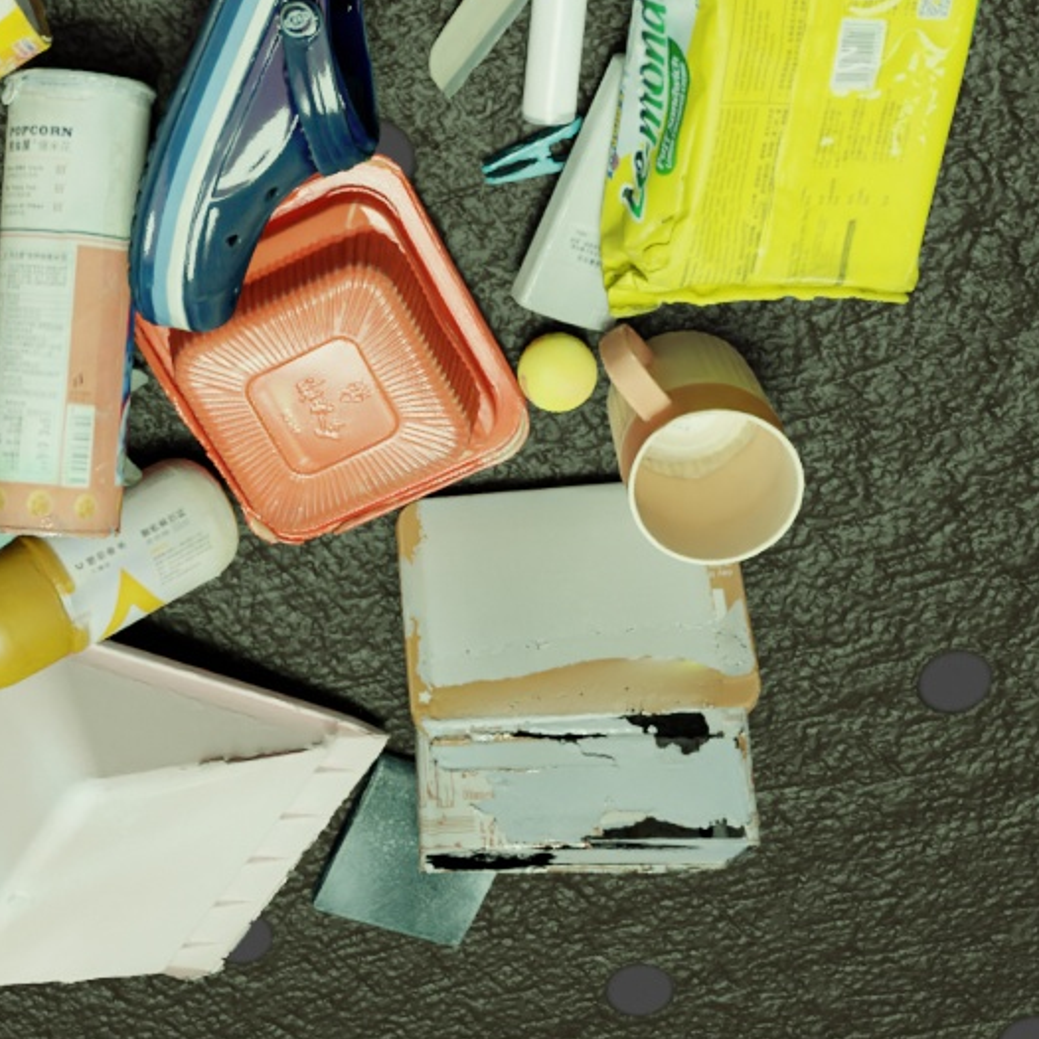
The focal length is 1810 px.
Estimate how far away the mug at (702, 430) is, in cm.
90.1
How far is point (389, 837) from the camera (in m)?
1.06
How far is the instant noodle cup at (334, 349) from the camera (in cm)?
91.2
